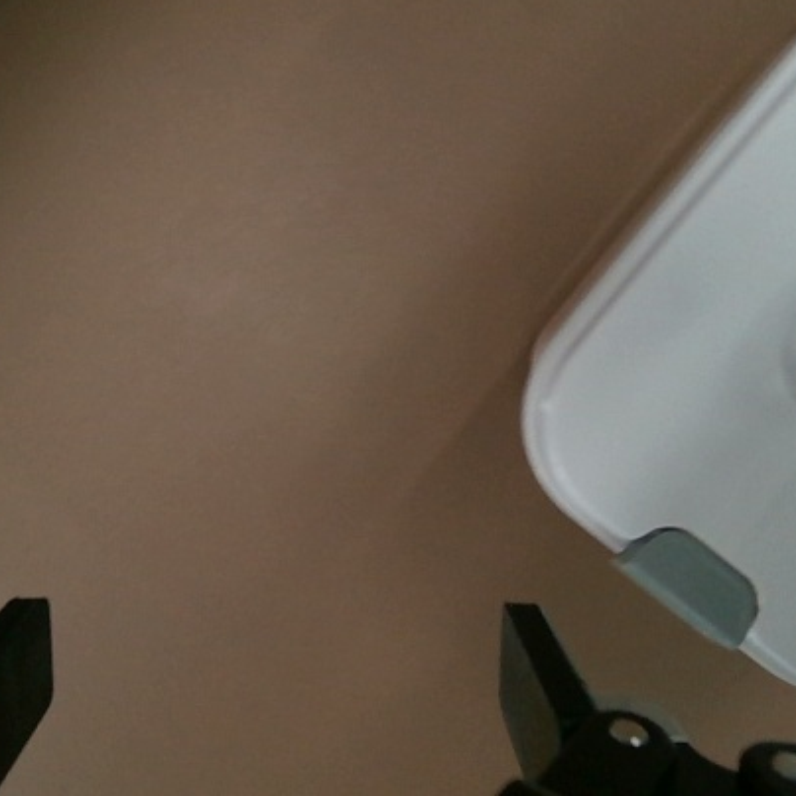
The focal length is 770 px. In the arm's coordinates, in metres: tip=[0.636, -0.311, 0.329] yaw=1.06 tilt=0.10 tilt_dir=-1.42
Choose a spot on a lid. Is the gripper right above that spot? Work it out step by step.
Lid: at (739, 406)
Spot straight below the gripper: (351, 352)
Error right in the picture ≈ 0.179 m
Error up in the picture ≈ -0.001 m
Picture right, in the arm's axes = (cos(yaw), sin(yaw)) = (cos(1.06), sin(1.06)) = (0.489, 0.872)
Picture up, in the arm's axes = (-sin(yaw), cos(yaw)) = (-0.872, 0.489)
Move = error right · picture right + error up · picture up = 0.179 · (0.489, 0.872) + (-0.001) · (-0.872, 0.489) = (0.088, 0.156) m
New position = tip + move = (0.636, -0.311) + (0.088, 0.156) = (0.724, -0.155) m
Length of the move = √(0.088² + 0.156²) = 0.179 m
Lined up (within 0.02 m)? 0.179 ≥ 0.02, so no
